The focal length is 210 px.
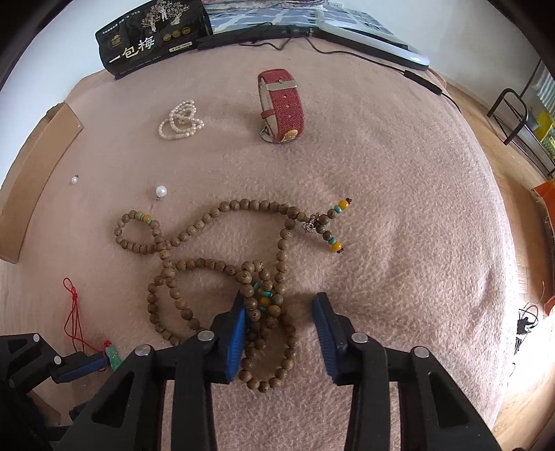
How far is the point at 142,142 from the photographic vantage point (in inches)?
6.36

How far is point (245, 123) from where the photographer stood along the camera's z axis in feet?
0.530

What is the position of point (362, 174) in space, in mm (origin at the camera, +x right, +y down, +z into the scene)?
(61, -49, 142)

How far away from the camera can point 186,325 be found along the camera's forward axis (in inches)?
4.35

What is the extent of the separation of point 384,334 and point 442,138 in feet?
0.693

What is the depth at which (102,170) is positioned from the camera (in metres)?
0.153

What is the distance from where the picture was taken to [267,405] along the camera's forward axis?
95 mm

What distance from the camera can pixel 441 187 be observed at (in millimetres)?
140

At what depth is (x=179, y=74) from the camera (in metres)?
0.214

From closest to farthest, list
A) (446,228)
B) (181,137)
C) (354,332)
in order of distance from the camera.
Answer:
(354,332) → (446,228) → (181,137)

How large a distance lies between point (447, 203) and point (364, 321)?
0.123m

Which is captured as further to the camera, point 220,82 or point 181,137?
point 220,82

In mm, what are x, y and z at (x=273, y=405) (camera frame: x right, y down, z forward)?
(-3, 93, 95)

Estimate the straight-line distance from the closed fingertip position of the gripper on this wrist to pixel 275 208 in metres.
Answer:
0.057

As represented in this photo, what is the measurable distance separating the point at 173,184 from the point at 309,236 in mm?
105

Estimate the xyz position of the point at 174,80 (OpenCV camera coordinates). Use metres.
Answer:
(-0.145, -0.223, 0.206)

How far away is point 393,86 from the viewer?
0.196 meters

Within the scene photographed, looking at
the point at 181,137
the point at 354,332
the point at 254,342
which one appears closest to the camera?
the point at 354,332

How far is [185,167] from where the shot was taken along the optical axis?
0.146m

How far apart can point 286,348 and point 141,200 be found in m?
0.146

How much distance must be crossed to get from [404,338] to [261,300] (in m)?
0.090

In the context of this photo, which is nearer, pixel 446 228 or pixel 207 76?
pixel 446 228

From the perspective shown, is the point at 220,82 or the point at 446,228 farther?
the point at 220,82

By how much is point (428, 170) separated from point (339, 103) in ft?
0.349

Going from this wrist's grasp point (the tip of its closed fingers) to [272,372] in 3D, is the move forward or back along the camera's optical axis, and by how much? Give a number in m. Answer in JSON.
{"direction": "back", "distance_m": 0.028}

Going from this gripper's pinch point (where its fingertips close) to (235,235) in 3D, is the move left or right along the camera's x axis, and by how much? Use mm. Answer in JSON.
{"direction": "left", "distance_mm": 28}

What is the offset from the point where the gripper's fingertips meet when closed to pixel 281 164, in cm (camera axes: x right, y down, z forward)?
(0.0, -9.1, 1.6)
